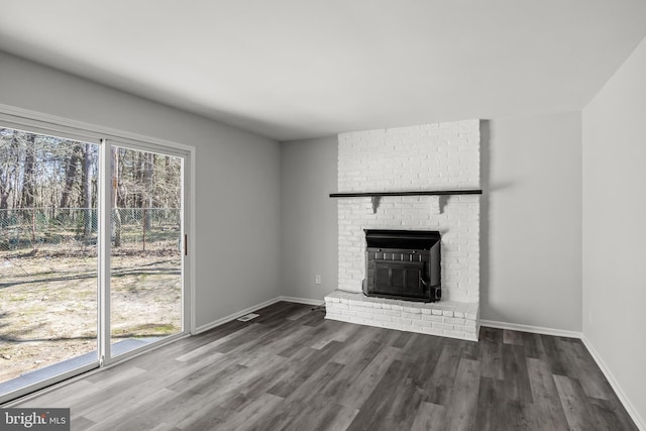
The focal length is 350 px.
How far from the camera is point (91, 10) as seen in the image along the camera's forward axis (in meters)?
1.85

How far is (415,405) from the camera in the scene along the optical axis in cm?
242

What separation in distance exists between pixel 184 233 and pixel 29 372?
1.66m

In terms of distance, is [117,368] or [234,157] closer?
[117,368]

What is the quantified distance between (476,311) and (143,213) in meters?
3.54

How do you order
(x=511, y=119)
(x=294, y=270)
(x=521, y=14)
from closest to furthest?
(x=521, y=14) → (x=511, y=119) → (x=294, y=270)

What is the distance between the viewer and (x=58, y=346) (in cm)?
271

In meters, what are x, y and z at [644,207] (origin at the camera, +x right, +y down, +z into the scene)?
(1.97, -0.05, 2.14)

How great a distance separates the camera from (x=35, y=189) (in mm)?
2557

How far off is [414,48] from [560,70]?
1.23 metres

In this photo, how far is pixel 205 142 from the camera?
3.96 metres

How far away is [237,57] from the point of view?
2.41 metres

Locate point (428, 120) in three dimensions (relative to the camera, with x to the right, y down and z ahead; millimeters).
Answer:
(1249, -1124, 4133)

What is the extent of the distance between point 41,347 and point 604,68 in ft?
15.3

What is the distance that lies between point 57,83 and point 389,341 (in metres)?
3.68

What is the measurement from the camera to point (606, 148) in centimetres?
292

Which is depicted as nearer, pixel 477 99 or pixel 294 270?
pixel 477 99

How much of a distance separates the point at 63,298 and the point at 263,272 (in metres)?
2.52

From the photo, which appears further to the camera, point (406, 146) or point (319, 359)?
point (406, 146)

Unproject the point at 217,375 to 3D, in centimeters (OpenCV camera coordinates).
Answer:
(-86, 131, 284)

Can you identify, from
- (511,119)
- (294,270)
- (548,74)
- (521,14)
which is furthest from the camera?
(294,270)

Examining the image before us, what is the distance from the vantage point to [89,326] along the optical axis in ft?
9.50

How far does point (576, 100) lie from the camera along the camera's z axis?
3.31 metres
